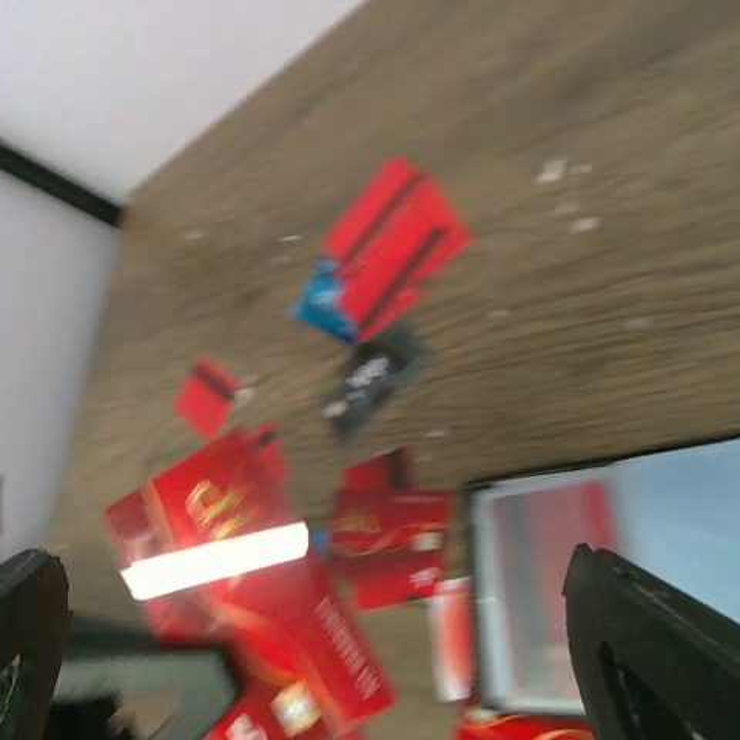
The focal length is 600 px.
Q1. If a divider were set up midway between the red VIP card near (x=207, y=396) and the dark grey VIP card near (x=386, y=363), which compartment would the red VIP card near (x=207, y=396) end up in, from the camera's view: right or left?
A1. Left.

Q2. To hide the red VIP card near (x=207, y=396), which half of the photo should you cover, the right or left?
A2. Left.

